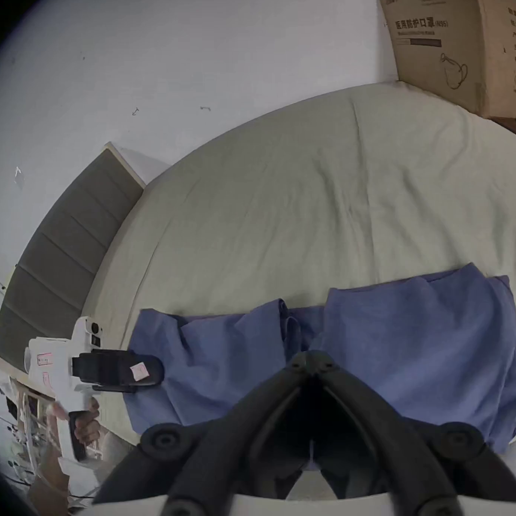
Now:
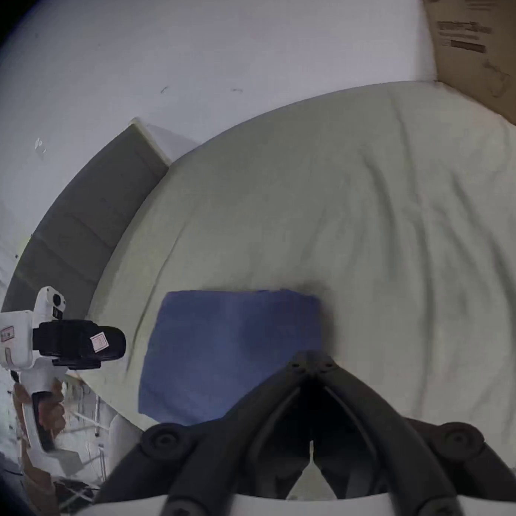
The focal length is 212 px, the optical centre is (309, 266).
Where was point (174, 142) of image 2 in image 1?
[147, 164]
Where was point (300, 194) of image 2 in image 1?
[257, 206]
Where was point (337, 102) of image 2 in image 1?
[298, 113]
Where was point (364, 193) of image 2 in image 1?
[315, 199]
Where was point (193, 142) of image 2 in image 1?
[165, 163]
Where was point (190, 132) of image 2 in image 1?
[161, 153]
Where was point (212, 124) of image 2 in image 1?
[182, 144]
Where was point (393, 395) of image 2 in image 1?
hidden
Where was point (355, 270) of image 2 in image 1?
[304, 272]
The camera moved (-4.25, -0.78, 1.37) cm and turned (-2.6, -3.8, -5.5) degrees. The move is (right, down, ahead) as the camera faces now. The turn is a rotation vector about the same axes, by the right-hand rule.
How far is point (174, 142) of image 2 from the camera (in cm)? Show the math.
Same point in image 1: (147, 164)
Lens distortion: too large to triangulate
Depth by eye ≈ 90.2 cm
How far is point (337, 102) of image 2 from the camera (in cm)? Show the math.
Same point in image 1: (298, 113)
Lens distortion: too large to triangulate
Depth by eye ≈ 60.7 cm
